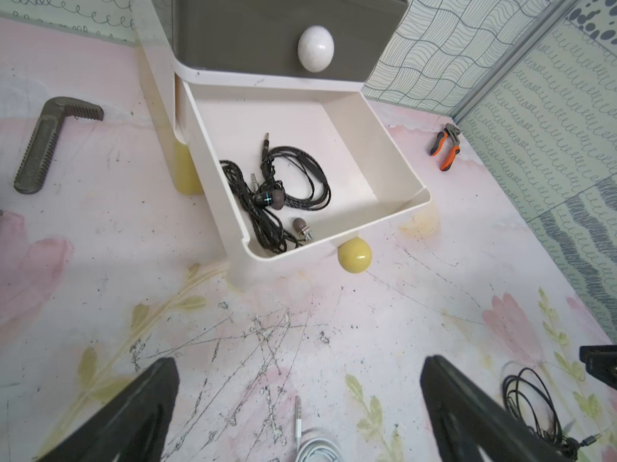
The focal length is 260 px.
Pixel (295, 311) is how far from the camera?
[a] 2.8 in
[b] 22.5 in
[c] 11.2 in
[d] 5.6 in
[c]
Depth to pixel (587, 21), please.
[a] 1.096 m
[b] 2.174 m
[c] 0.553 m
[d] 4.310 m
[c]
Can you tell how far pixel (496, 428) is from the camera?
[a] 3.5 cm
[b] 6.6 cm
[b]
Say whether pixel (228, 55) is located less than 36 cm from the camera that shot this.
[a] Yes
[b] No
[a]
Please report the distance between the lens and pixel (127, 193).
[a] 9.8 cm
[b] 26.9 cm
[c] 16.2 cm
[b]
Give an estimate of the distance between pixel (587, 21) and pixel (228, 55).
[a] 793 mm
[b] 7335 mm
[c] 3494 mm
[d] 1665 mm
[a]
